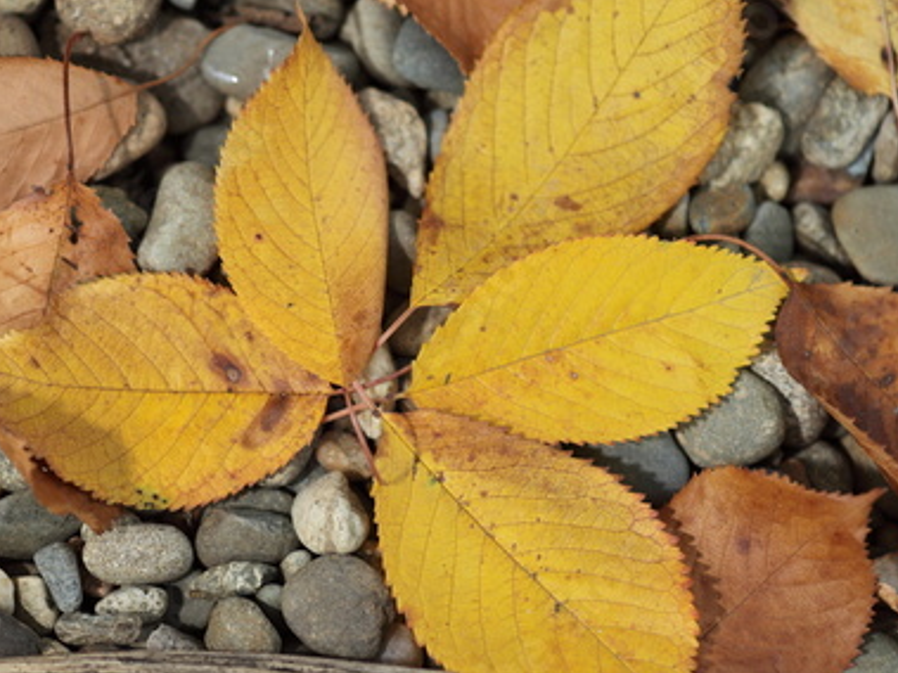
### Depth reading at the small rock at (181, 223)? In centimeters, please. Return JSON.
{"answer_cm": 37.6}

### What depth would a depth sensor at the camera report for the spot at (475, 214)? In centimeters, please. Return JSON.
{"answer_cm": 35.9}

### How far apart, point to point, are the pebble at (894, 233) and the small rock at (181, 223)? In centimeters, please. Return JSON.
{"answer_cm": 14.6}

